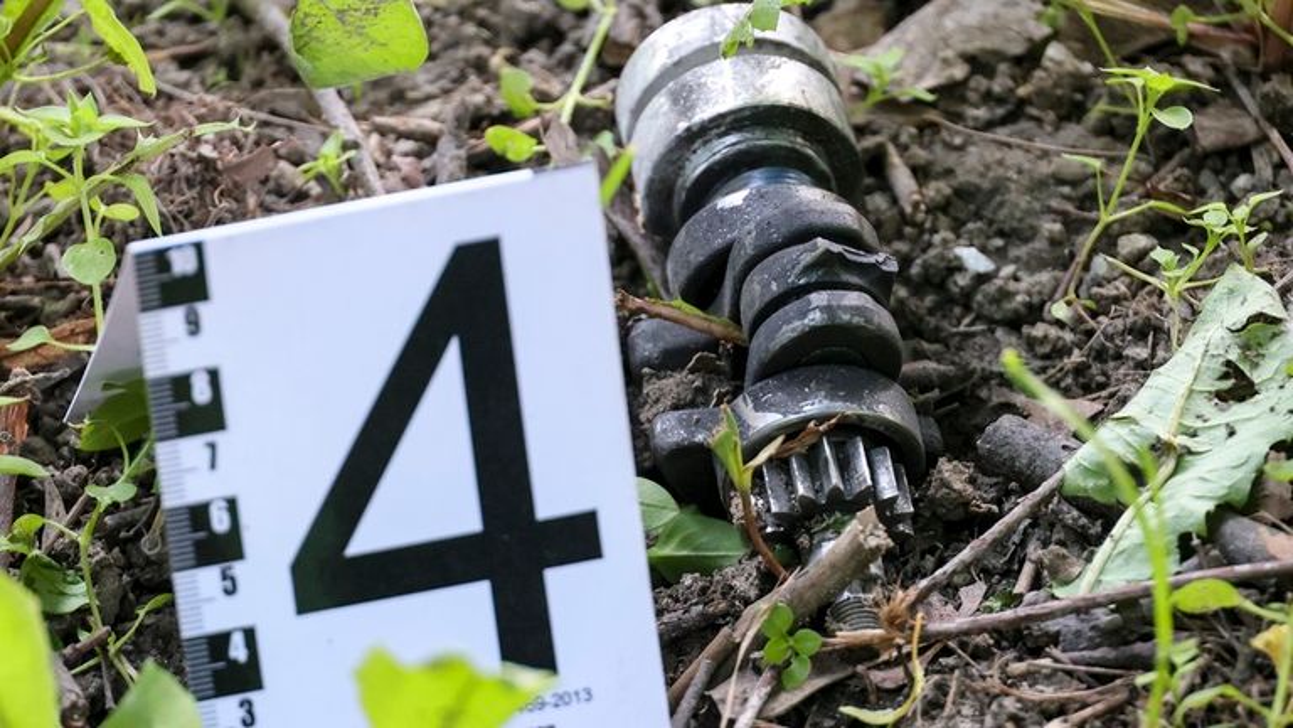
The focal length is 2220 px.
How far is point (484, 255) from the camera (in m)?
0.333
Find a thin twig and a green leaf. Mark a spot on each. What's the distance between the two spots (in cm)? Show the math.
Thin twig: pixel (802, 590), depth: about 35.7 cm
Green leaf: pixel (696, 546), depth: about 38.8 cm
Offset in the image plane: about 1.7 cm
Depth offset = 38.8 - 35.7 = 3.1 cm
Straight-line distance = sqrt(offset in the image plane^2 + depth offset^2) = sqrt(1.7^2 + 3.1^2) = 3.5 cm
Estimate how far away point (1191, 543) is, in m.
0.351
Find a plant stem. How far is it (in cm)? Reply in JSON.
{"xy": [758, 536], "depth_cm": 36.9}
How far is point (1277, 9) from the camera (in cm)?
44.8
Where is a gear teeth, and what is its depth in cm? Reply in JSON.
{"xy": [837, 484], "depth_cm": 36.9}
